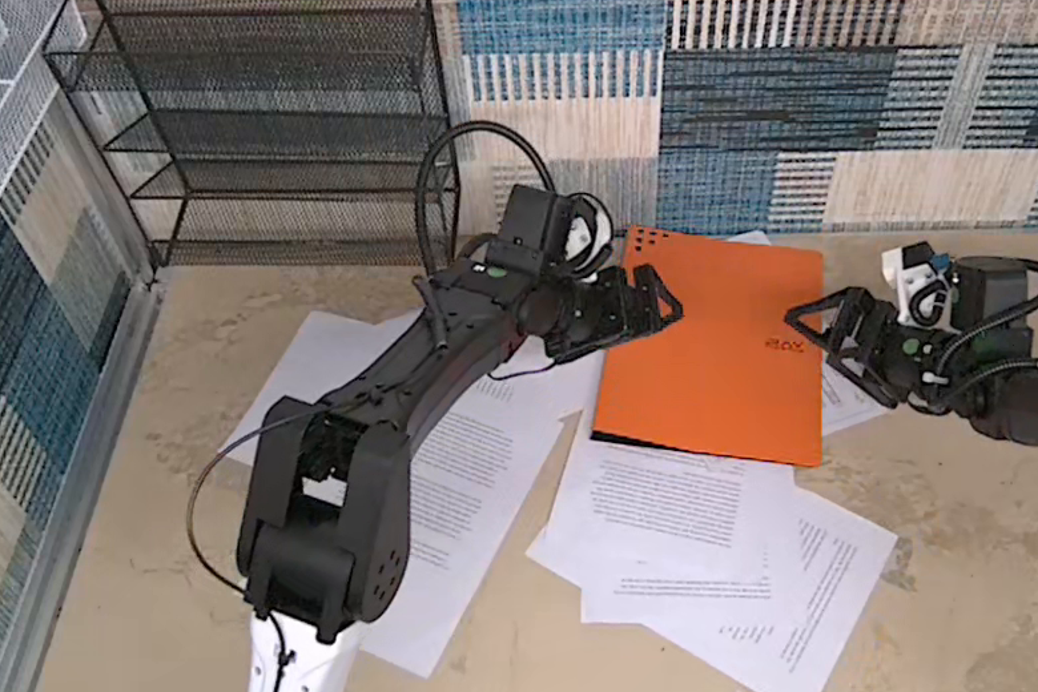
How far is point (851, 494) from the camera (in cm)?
100.9
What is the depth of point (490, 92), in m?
1.113
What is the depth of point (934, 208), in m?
1.254
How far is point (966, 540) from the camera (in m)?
0.981
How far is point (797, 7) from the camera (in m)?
1.040
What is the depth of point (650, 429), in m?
1.044
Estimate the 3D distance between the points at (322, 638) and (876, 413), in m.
0.638
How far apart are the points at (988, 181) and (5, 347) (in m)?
1.096
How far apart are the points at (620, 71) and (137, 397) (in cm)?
64.0
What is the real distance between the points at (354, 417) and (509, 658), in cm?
37.5
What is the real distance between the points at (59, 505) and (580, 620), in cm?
58.2
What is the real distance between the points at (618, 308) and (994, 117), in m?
0.542
